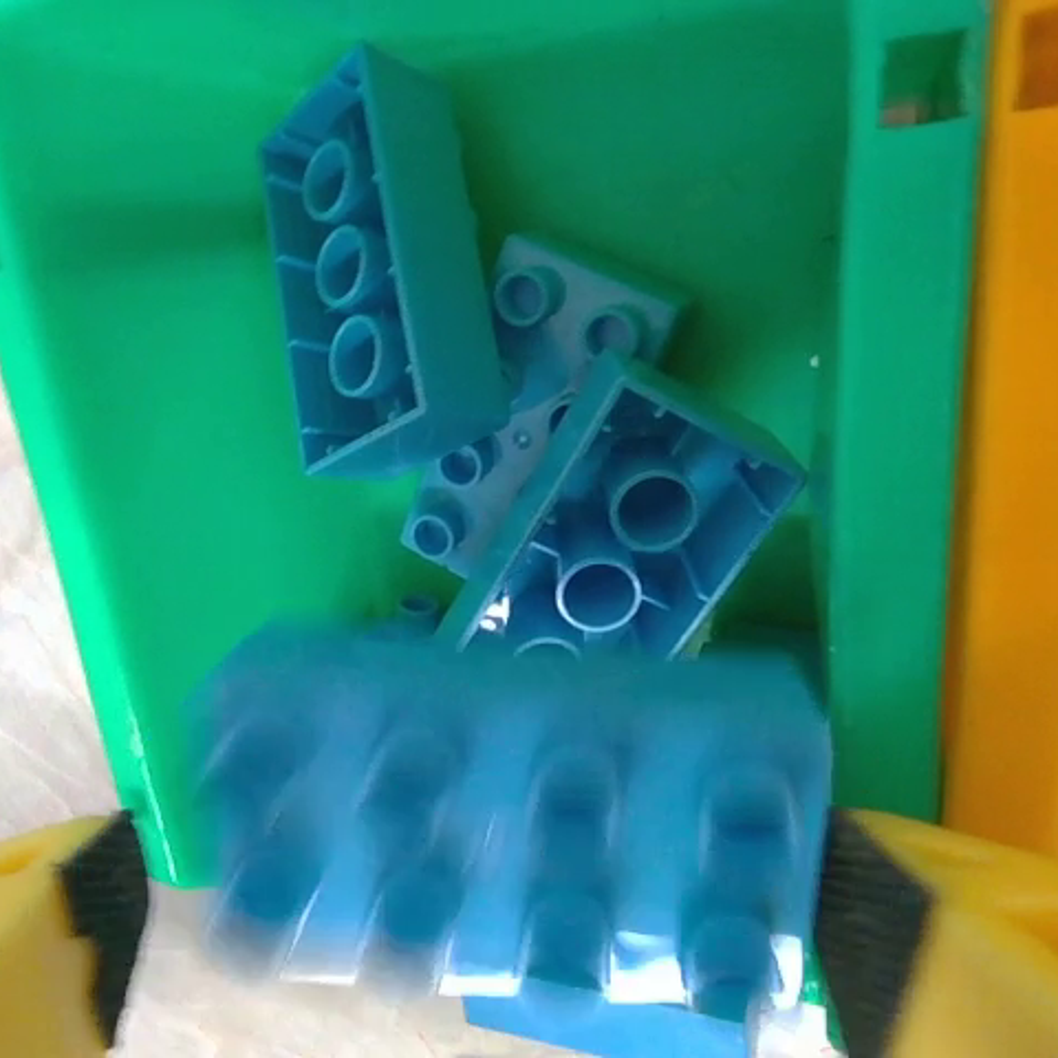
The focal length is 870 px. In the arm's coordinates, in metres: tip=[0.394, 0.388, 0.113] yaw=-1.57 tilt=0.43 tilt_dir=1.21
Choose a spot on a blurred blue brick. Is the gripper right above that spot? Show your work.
Blurred blue brick: at (514, 838)
Where the gripper would land: (473, 858)
Offset right in the picture ~ 0.005 m
Offset up in the picture ~ 0.006 m
Picture right, in the arm's axes = (cos(yaw), sin(yaw)) = (cos(-1.57), sin(-1.57)) = (0.001, -1.000)
Picture up, in the arm's axes = (-sin(yaw), cos(yaw)) = (1.000, 0.001)
Move = offset right * picture right + offset up * picture up = 0.005 * (0.001, -1.000) + 0.006 * (1.000, 0.001) = (0.006, -0.005) m
Goal = tip + move = (0.394, 0.388) + (0.006, -0.005) = (0.400, 0.383) m
Length of the move = sqrt(0.006**2 + (-0.005)**2) = 0.008 m
Lined up (within 0.02 m)? 0.008 < 0.02, so yes
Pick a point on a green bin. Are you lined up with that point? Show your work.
Green bin: at (691, 133)
Where the gripper would land: (473, 858)
Offset right in the picture ~ 0.003 m
Offset up in the picture ~ 0.081 m
Picture right, in the arm's axes = (cos(yaw), sin(yaw)) = (cos(-1.57), sin(-1.57)) = (0.001, -1.000)
Picture up, in the arm's axes = (-sin(yaw), cos(yaw)) = (1.000, 0.001)
Move = offset right * picture right + offset up * picture up = 0.003 * (0.001, -1.000) + 0.081 * (1.000, 0.001) = (0.081, -0.003) m
Goal = tip + move = (0.394, 0.388) + (0.081, -0.003) = (0.475, 0.385) m
Length of the move = sqrt(0.081**2 + (-0.003)**2) = 0.081 m
Lined up (within 0.02 m)? 0.081 >= 0.02, so no
